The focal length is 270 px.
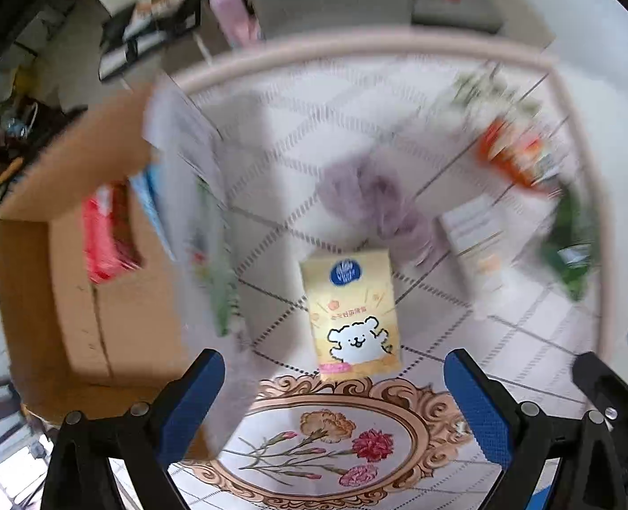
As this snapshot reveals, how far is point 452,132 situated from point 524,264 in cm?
14.4

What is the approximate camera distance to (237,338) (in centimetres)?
20.3

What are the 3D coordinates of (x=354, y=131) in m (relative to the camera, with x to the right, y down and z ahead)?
(0.034, -0.108, 0.220)

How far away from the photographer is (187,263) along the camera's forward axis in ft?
0.473

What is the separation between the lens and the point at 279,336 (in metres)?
0.225

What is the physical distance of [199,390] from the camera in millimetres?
82

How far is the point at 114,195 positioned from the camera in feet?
0.724

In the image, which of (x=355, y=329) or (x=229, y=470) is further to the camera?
(x=229, y=470)

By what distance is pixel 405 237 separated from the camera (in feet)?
0.679

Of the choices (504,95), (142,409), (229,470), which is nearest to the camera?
(142,409)

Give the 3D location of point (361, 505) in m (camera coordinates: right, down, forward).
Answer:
(0.051, 0.297, 0.219)

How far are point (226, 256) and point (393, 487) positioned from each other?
0.304 meters

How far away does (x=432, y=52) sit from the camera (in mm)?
211

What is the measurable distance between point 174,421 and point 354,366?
5.69 inches

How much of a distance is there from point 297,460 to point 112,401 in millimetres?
209

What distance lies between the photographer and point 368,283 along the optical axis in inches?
7.12

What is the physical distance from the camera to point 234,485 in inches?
9.19

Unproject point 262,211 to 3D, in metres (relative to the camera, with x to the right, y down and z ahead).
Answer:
(-0.044, -0.037, 0.226)

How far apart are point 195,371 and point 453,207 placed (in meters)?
0.223

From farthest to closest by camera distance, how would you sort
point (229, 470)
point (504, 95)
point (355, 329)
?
point (229, 470) → point (504, 95) → point (355, 329)

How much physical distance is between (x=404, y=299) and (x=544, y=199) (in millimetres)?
187

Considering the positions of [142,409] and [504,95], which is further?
[504,95]

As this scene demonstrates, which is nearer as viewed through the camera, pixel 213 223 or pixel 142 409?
pixel 142 409
